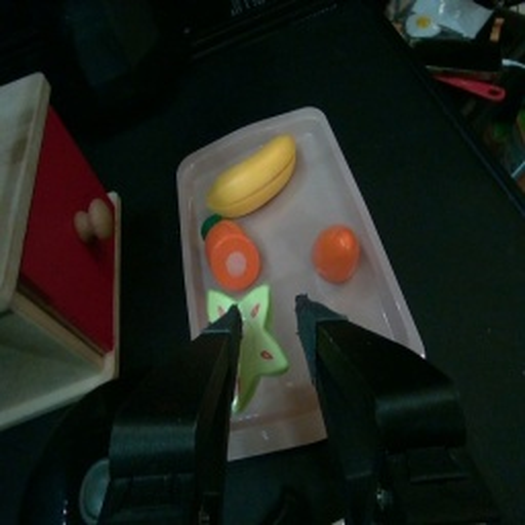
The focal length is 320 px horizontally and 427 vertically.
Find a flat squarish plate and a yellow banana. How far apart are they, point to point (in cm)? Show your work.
Flat squarish plate: at (366, 228), depth ≈ 24.2 cm
Yellow banana: at (251, 179), depth ≈ 26.1 cm
Gap in the image plane ≈ 9.3 cm
Depth gap = 26.1 − 24.2 = 1.9 cm
Total distance = √(gap in the image plane² + depth gap²) = √(9.3² + 1.9²) = 9.5 cm
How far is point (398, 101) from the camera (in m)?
0.302
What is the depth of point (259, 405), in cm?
21.4
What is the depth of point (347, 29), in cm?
36.1
